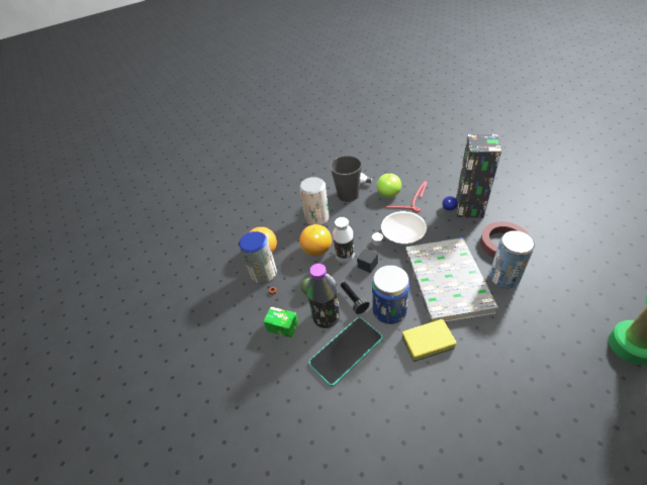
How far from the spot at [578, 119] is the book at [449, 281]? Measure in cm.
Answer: About 84.4 cm.
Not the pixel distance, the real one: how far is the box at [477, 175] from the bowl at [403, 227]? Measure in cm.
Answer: It comes to 22.0 cm.
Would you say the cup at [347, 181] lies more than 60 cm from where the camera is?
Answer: Yes
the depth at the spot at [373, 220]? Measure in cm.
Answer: 108.1 cm or so.
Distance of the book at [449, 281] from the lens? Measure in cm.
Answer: It's 89.2 cm away.
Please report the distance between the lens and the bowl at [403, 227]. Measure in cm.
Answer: The bowl at [403, 227] sits about 104.6 cm away.
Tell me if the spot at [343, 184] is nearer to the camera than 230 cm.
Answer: Yes
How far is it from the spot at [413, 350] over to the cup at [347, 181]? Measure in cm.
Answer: Around 48.9 cm, point to point.
